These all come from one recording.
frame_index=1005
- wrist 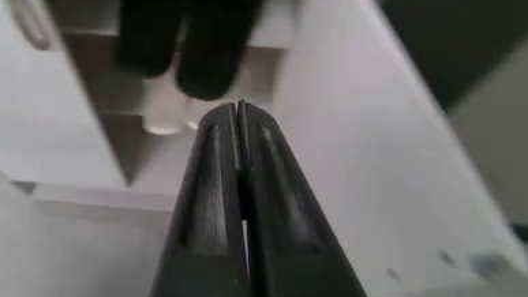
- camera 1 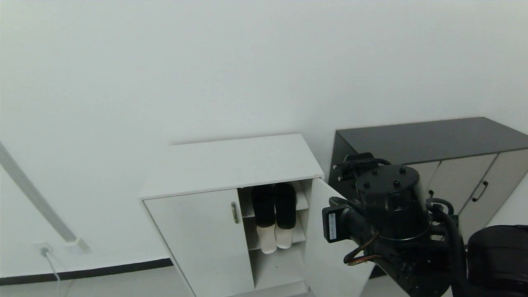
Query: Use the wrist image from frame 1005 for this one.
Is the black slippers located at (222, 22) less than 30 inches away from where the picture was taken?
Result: yes
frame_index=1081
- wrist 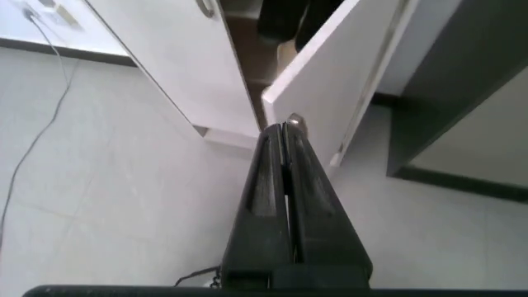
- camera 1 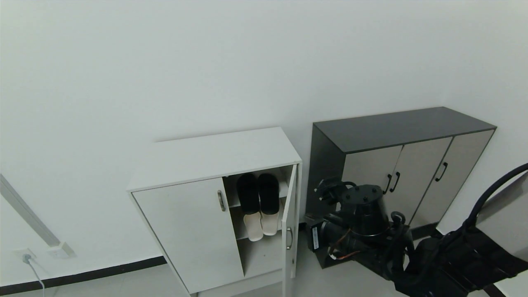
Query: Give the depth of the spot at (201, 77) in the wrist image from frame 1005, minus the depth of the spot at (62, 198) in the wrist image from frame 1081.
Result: -23.3 inches
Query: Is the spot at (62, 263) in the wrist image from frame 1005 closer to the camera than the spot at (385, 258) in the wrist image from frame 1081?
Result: no
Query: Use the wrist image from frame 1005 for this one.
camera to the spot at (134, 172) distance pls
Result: 39.1 inches
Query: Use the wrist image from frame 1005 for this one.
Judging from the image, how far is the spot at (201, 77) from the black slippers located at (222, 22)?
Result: 3.3 inches
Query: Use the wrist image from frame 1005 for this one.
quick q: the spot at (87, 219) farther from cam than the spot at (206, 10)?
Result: yes
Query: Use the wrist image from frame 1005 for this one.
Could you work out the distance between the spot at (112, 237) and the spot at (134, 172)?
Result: 7.6 inches
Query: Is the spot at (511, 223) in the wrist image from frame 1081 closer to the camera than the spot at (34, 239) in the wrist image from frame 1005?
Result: yes
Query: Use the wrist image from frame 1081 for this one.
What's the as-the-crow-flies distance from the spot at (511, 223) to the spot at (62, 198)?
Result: 68.9 inches
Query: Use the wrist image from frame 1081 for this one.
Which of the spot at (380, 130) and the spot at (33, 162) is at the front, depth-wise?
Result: the spot at (380, 130)
